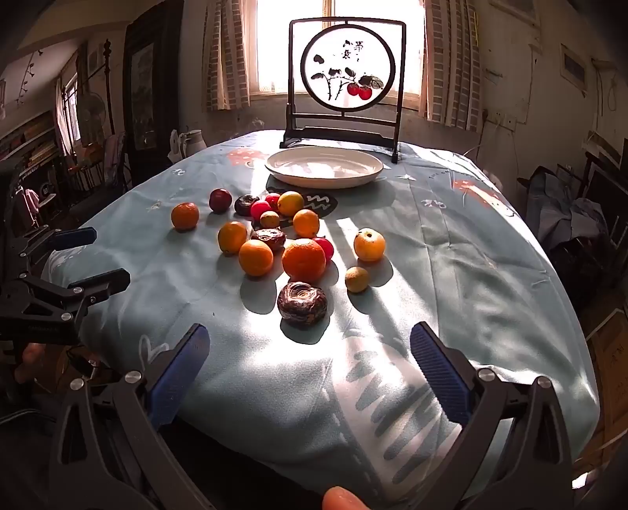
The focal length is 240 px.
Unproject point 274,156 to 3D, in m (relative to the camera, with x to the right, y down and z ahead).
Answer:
(-0.085, -0.235, 0.533)

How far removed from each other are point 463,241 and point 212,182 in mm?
498

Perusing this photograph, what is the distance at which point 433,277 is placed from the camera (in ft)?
0.83

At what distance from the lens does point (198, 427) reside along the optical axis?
0.446 feet

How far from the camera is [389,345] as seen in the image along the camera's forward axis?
189 millimetres

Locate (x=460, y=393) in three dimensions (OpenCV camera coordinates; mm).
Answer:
(51, 47, 61)

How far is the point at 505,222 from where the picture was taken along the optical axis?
0.36 meters

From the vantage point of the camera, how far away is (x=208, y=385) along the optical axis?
0.491ft

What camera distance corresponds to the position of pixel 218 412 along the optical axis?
13.8 centimetres

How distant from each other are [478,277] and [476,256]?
0.04 m

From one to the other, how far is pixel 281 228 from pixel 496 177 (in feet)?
4.46

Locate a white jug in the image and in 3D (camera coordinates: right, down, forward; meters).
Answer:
(192, 143), at (-0.628, -0.597, 1.073)

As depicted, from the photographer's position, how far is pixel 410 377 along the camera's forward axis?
0.15 meters

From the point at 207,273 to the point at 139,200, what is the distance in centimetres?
34.0

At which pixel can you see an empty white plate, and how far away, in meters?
(324, 167), 0.537 meters

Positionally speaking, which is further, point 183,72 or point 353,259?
point 183,72

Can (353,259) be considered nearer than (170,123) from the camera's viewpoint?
Yes

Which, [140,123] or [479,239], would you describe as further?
[140,123]

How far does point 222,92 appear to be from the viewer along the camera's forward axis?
1.08 meters
